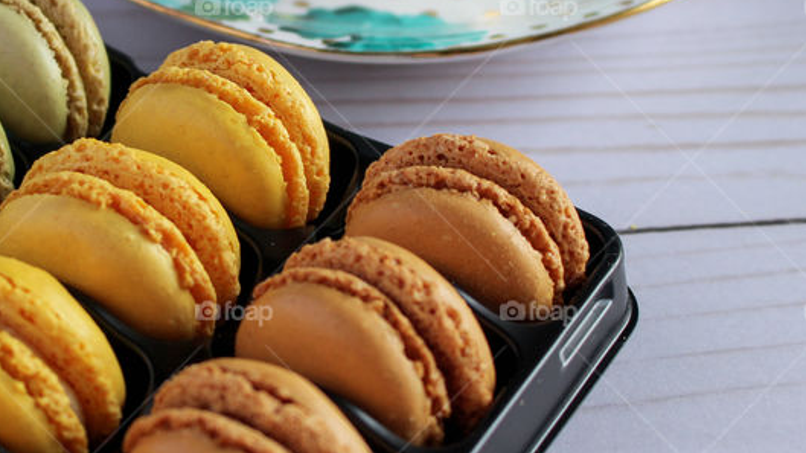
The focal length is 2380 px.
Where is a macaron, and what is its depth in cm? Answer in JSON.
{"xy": [375, 334], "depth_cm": 35.3}
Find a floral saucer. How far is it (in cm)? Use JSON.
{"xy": [476, 0], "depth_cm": 47.2}
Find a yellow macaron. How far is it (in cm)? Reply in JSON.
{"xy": [9, 354], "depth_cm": 35.4}
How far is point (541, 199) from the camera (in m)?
0.380
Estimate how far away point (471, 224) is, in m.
0.372
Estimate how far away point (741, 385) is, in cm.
40.2
